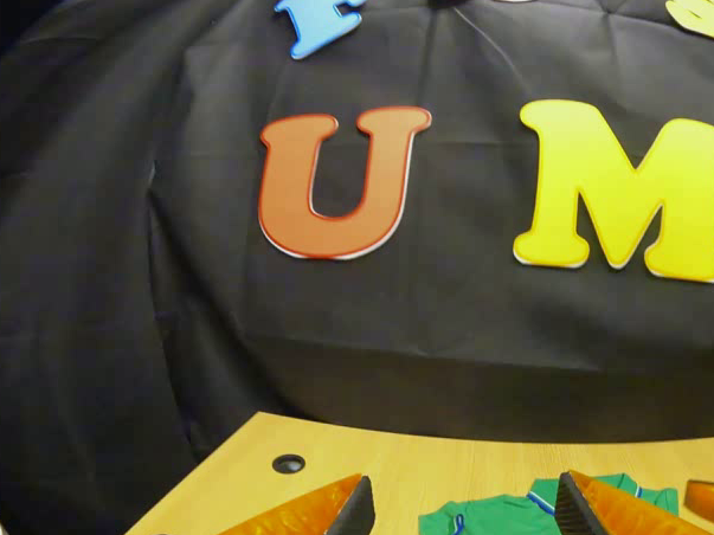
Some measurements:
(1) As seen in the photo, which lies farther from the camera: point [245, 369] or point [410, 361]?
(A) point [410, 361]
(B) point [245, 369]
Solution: B
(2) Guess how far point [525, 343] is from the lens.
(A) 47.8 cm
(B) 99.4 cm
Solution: A
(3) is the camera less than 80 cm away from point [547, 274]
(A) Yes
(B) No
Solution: A
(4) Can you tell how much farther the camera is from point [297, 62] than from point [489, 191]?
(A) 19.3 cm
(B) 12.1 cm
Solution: B
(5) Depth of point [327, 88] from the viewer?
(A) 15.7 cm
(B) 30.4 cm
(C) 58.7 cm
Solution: C
